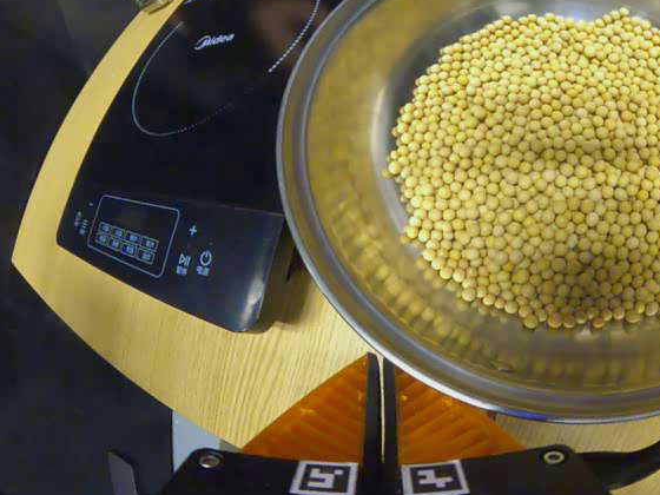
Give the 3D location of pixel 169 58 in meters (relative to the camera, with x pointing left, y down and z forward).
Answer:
(0.153, -0.185, 0.278)

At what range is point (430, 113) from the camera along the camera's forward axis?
18.4cm

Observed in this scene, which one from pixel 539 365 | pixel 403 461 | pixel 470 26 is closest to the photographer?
pixel 403 461

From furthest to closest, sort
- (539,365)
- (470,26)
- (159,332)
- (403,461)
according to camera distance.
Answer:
(159,332), (470,26), (539,365), (403,461)

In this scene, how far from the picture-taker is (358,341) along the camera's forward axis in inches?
7.93

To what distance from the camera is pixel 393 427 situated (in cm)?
9.4

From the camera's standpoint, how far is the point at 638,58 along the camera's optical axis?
12.8 centimetres

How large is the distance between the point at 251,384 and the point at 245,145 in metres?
0.165

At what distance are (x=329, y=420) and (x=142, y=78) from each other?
0.350 m

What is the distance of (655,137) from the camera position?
0.400 ft

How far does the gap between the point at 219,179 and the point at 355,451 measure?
6.78 inches

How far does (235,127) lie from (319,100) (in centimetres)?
6.9

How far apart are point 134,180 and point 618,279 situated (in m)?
0.296

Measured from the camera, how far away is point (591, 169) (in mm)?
140

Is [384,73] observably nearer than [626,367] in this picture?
No

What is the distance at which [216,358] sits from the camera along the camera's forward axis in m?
0.236

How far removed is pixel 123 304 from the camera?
0.946 ft

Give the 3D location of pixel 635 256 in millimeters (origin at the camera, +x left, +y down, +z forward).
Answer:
(-130, 10, 122)

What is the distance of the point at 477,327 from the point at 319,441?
88mm

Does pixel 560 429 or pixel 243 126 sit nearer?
pixel 560 429

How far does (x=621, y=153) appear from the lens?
5.24 inches

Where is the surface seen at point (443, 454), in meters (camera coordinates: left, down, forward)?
(-0.026, 0.060, 0.078)

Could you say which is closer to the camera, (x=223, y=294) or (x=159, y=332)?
(x=223, y=294)
